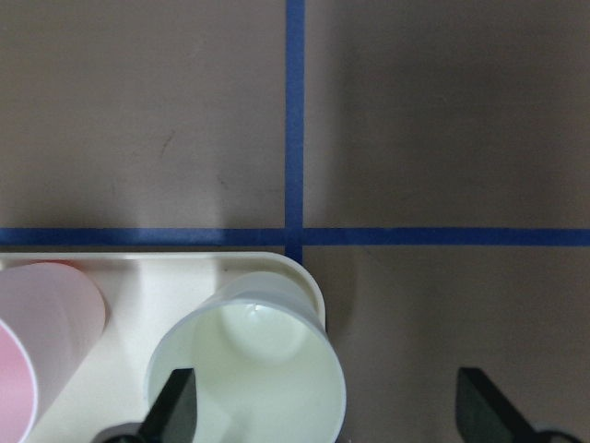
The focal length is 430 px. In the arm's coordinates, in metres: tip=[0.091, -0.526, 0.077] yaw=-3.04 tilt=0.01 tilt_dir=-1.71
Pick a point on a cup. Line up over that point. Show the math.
Cup: at (52, 306)
Where the gripper would land: (327, 358)
Offset right in the picture ≈ -0.121 m
Offset up in the picture ≈ 0.020 m
Picture right, in the arm's axes = (cos(yaw), sin(yaw)) = (cos(-3.04), sin(-3.04)) = (-0.995, -0.101)
Picture up, in the arm's axes = (-sin(yaw), cos(yaw)) = (0.101, -0.995)
Move = offset right × picture right + offset up × picture up = -0.121 × (-0.995, -0.101) + 0.020 × (0.101, -0.995) = (0.122, -0.008) m
Target = tip + move = (0.091, -0.526) + (0.122, -0.008) = (0.213, -0.534) m
Distance to move = √(0.122² + (-0.008)²) = 0.122 m
Lined up before the move (within 0.02 m)? 0.122 ≥ 0.02, so no
